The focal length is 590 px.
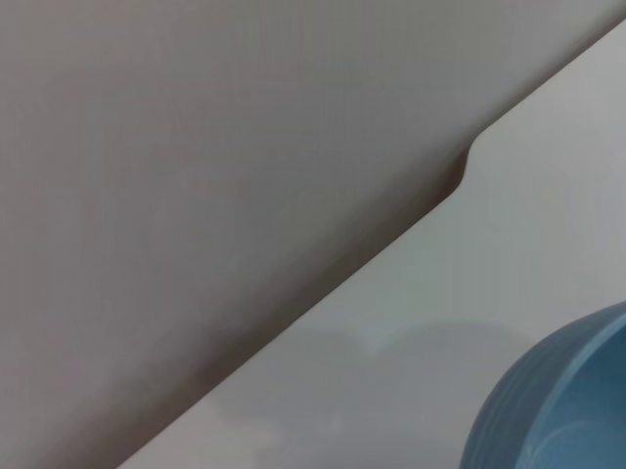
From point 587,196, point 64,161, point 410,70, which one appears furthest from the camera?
point 587,196

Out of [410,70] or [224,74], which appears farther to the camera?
[410,70]

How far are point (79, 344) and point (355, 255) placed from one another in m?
0.220

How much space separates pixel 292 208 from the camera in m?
0.358

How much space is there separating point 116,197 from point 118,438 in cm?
19.8

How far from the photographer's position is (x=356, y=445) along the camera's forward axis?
0.345 meters

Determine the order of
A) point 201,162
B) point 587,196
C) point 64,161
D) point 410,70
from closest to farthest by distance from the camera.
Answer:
point 64,161 < point 201,162 < point 410,70 < point 587,196

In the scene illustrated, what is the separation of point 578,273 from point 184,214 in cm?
26.0

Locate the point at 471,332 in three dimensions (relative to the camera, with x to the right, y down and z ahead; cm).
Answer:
(10.4, 6.0, 37.7)

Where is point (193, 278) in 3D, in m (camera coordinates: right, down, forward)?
(-0.063, 0.024, 0.333)

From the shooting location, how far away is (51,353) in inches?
11.55

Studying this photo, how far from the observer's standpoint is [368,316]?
1.276 feet

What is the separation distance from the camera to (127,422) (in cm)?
38.0

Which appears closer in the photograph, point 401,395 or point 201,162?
point 201,162

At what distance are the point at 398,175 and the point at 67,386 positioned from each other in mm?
252

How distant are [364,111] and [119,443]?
0.857 ft

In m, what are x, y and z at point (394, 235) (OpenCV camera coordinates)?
(0.071, -0.001, 0.482)

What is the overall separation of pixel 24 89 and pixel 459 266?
29.1cm

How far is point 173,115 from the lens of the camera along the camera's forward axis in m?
0.249

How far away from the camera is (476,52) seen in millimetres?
389

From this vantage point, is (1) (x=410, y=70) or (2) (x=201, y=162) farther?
(1) (x=410, y=70)

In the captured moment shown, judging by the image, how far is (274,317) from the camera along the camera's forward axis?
0.428 m

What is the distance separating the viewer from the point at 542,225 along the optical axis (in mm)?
415
